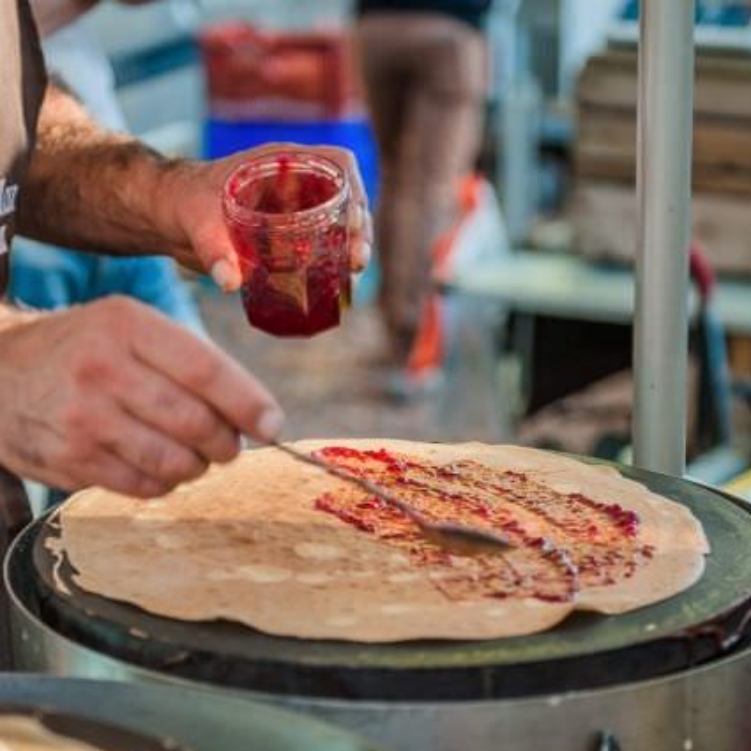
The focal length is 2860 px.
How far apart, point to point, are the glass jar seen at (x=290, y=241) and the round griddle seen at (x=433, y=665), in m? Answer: 0.38
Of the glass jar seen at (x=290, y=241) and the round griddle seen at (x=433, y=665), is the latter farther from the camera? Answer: no
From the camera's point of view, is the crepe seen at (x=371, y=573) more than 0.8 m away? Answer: yes
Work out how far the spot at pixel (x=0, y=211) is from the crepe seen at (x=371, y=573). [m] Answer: 0.46
